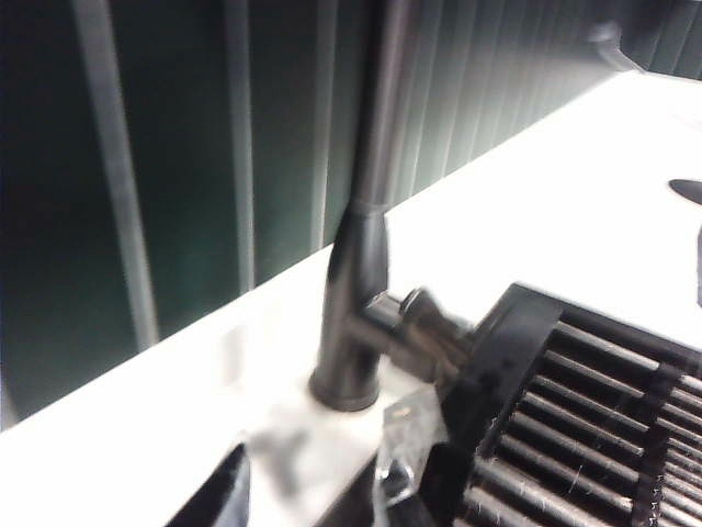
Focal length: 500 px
The camera depth at the spot at (494, 371) is 0.370 meters.
The camera depth at the spot at (276, 262) is 0.351 meters.
The camera depth at the spot at (381, 325) is 0.278 meters.
The camera depth at the spot at (602, 65) is 1.200 meters.
The camera depth at the spot at (71, 444) is 0.242 meters.
The camera depth at the spot at (470, 71) is 0.529 meters.
The spot at (284, 416) appears at a camera distance of 0.317 meters.
distance from the spot at (602, 65) to the spot at (381, 325) is roughly 1.198 meters
